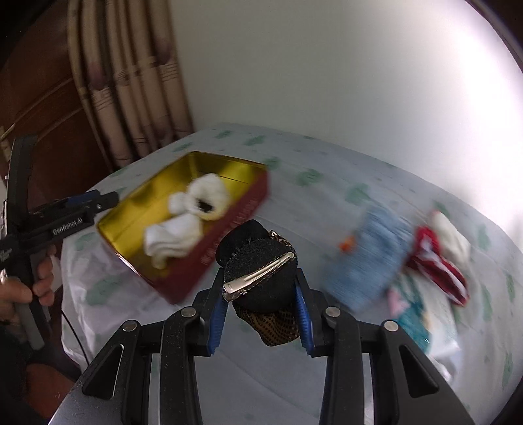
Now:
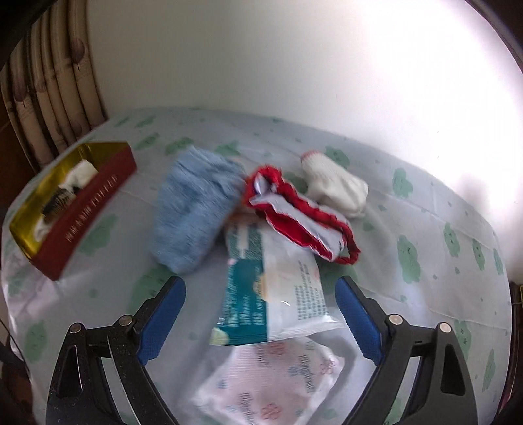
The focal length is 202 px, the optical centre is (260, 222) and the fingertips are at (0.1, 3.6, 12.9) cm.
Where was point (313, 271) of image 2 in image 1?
[448, 310]
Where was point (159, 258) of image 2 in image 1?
[340, 298]
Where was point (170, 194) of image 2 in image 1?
[369, 244]
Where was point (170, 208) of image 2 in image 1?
[368, 257]
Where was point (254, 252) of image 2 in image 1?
[414, 295]
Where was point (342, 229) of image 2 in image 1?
[462, 280]
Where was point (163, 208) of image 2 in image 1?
[361, 256]
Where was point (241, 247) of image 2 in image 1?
[407, 291]
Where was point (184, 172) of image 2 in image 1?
[380, 226]
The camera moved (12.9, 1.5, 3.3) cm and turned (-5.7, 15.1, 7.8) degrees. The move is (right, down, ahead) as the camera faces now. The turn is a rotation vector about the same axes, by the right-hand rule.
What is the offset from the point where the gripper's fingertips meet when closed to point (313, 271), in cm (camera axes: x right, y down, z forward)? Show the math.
Same point in image 1: (448, 310)
Lens distortion: too large to triangulate
Depth: about 14.8 cm
Right of the camera: about 4.0 cm
Down from the camera: about 3.8 cm
Offset = (right, down, depth) - fingertips = (4.0, 3.8, 14.8) - (0.1, 3.6, 12.9) = (3.9, 0.2, 1.9) cm
Is that point where the fingertips would close? no
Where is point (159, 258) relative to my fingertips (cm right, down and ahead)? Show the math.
Same point in image 1: (340, 298)
Lens distortion: too large to triangulate
Depth: about 16.3 cm
Right of the camera: about -9.1 cm
Down from the camera: about 3.2 cm
Offset = (right, down, depth) - fingertips = (-9.1, 3.2, 16.3) - (0.1, 3.6, 12.9) = (-9.2, -0.4, 3.4) cm
Is that point where the fingertips would close? no
